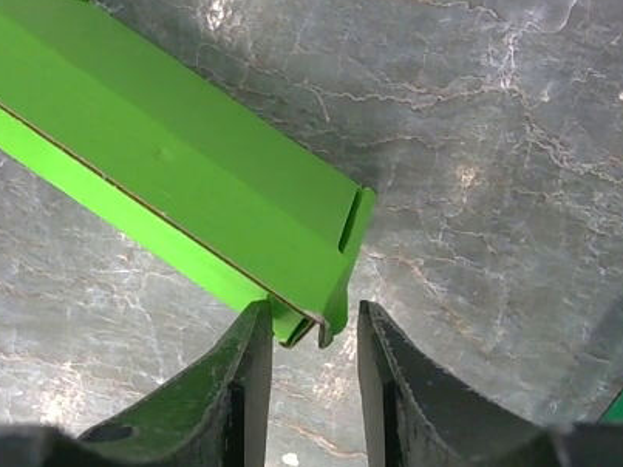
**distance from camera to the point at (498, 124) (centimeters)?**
approx. 20.8 centimeters

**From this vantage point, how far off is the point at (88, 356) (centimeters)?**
approx. 26.2 centimeters

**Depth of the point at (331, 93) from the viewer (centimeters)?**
approx. 21.4 centimeters

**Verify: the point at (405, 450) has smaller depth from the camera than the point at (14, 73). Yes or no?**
yes

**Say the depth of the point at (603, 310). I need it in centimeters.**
approx. 22.1 centimeters

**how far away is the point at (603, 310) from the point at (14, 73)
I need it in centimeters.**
approx. 20.5 centimeters

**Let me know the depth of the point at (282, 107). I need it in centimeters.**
approx. 21.8 centimeters

